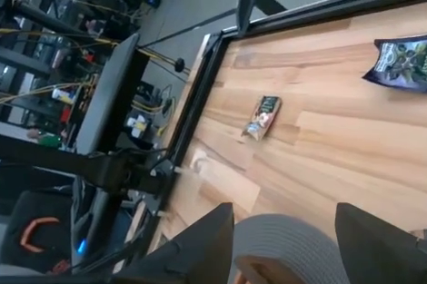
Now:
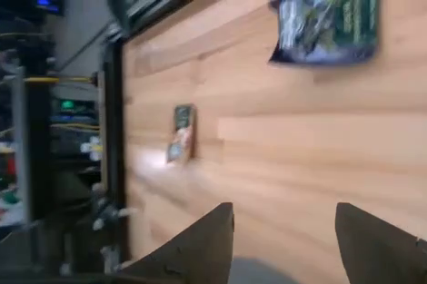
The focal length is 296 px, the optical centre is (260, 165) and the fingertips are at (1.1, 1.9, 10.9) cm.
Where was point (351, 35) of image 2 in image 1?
[425, 75]
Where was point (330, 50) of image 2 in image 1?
[408, 80]
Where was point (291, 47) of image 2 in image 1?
[382, 72]
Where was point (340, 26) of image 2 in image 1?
[419, 68]
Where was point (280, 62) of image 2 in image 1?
[368, 80]
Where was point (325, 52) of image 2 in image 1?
[404, 81]
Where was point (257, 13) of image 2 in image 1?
[361, 46]
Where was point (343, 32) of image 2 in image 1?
[421, 72]
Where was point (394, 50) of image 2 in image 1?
out of view
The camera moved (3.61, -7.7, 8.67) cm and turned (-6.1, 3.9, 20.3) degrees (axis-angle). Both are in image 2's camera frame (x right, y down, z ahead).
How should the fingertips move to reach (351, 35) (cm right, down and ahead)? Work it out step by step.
Match in image 1: (425, 75)
Lens distortion: small
With the camera's turn undone = (425, 75) rotated by (6.1, -3.9, -20.3) degrees = (360, -7)
Shift in y = -7 - 35 = -42 px
Pixels from centre = -7 - 165 = -172 px
Depth = (focal length · move down - pixels from centre · move ahead) / shift = (296 · (-7.7) - (-172) · 8.67) / (-42) = (-2279.2 - (-1491.24)) / (-42) = -787.96 / (-42) = 18.8 cm
Right of the camera = (x - centre x) · depth / focal length = (351 - 260) · 18.8 / 296 = 5.8 cm
Down from the camera = (y - centre y) · depth / focal length = (35 - 165) · 18.8 / 296 = -8.3 cm
From the fingertips = (right, down, depth) - fingertips = (5.8, -8.3, 18.8) - (1.1, 1.9, 10.9) = (4.7, -10.2, 7.9) cm
Would the fingertips close on that exact spot? no
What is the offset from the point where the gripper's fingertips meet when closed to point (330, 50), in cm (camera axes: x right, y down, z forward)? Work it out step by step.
Match in image 1: (408, 80)
Lens distortion: small
With the camera's turn undone = (408, 80) rotated by (6.1, -3.9, -20.3) degrees = (346, 4)
Shift in y = 4 - 50 = -46 px
Pixels from centre = 4 - 165 = -161 px
Depth = (focal length · move down - pixels from centre · move ahead) / shift = (296 · (-7.7) - (-161) · 8.67) / (-46) = (-2279.2 - (-1395.87)) / (-46) = -883.33 / (-46) = 19.2 cm
Right of the camera = (x - centre x) · depth / focal length = (330 - 260) · 19.2 / 296 = 4.5 cm
Down from the camera = (y - centre y) · depth / focal length = (50 - 165) · 19.2 / 296 = -7.5 cm
From the fingertips = (right, down, depth) - fingertips = (4.5, -7.5, 19.2) - (1.1, 1.9, 10.9) = (3.4, -9.4, 8.3) cm
Would the fingertips close on that exact spot? no
